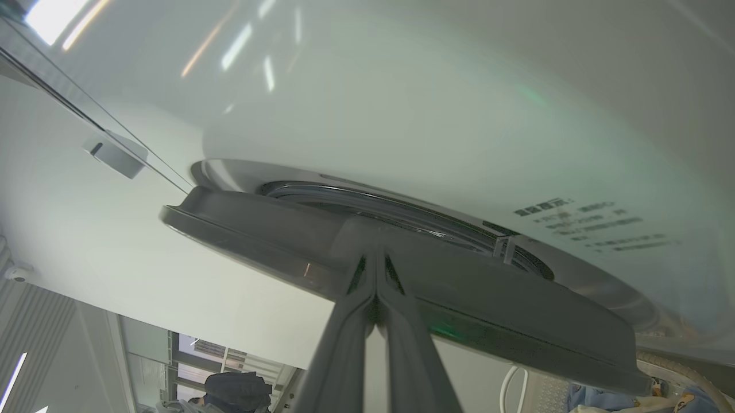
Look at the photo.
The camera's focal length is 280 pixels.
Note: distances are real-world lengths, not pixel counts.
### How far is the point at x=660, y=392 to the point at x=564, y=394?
13.5 cm

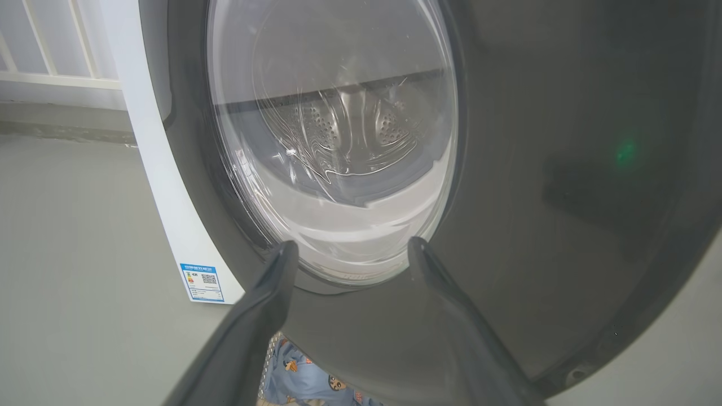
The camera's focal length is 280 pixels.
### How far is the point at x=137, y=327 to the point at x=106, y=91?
114.0 cm

